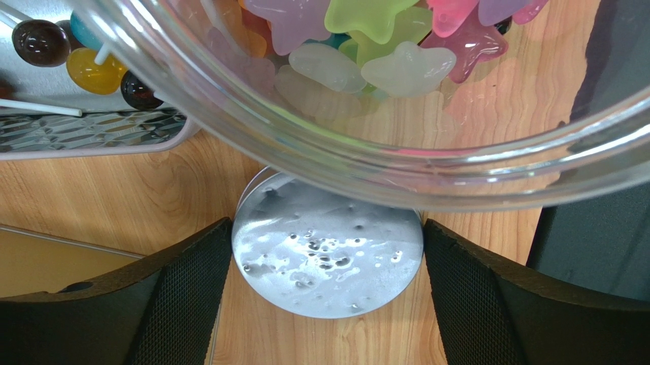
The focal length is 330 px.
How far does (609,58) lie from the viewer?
0.12 m

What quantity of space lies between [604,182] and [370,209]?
0.10 metres

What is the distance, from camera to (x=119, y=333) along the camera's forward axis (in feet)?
0.23

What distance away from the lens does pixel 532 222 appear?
0.15m

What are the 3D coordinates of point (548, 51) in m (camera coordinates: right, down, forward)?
(0.079, -0.048, 0.117)

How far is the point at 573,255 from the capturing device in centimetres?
15.5

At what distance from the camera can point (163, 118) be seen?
0.376 ft

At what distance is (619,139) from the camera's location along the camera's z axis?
0.427 feet

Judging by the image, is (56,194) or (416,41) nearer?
(416,41)

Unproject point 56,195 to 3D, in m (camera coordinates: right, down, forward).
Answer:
(-0.124, 0.004, 0.148)

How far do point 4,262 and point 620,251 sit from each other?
0.28m

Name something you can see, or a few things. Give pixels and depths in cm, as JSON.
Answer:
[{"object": "round silver lid", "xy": [328, 258], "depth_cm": 13.2}, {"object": "lollipop tin", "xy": [91, 130], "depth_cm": 10.6}, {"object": "jar", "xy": [382, 144], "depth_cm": 13.5}]

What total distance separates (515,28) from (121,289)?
14.2 centimetres

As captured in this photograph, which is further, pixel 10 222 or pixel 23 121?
pixel 10 222

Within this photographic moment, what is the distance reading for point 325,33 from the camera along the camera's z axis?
0.252ft

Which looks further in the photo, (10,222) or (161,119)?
(10,222)

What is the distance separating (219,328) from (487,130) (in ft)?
0.56

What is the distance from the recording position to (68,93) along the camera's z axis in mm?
122
